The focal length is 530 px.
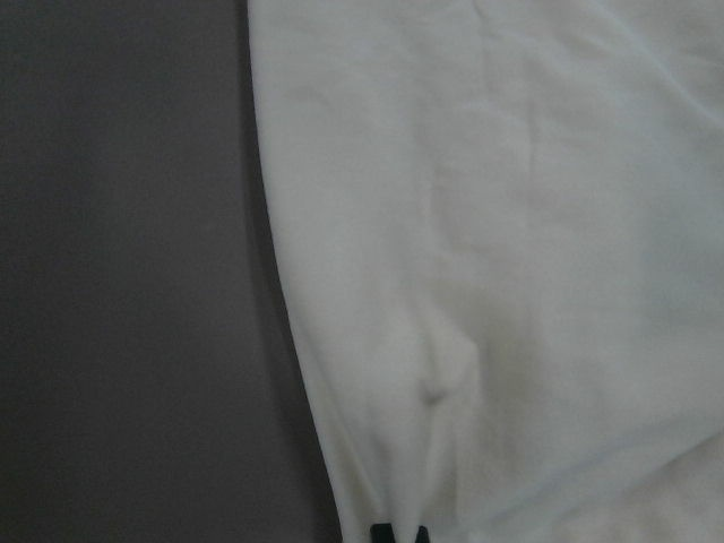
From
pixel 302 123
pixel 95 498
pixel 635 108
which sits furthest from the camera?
pixel 635 108

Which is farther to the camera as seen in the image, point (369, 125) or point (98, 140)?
point (369, 125)

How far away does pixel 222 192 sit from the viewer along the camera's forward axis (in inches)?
7.33

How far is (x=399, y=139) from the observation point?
0.699 feet

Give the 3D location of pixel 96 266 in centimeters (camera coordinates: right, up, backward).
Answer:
(-8.9, 0.3, -17.7)

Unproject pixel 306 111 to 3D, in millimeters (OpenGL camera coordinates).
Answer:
(-22, 64, -207)

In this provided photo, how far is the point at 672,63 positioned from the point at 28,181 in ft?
0.864

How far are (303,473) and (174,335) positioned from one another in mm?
65

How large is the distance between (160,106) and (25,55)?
1.92 inches

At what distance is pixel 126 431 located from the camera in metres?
0.175

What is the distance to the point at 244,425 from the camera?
0.590 feet

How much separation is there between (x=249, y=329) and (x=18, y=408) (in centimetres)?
7.7

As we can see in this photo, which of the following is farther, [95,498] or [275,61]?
[275,61]

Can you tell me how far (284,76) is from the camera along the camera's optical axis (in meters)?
0.207

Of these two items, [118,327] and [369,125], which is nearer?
[118,327]

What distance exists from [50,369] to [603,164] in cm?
22.3

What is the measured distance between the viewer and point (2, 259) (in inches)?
6.81

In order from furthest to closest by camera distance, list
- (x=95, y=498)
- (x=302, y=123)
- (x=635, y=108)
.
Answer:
(x=635, y=108) → (x=302, y=123) → (x=95, y=498)

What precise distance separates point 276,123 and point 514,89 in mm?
102

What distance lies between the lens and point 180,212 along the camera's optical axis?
0.599 ft

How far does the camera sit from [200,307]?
180mm

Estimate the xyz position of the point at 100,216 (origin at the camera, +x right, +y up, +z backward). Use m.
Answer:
(-0.089, 0.020, -0.179)

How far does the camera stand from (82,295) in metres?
0.176
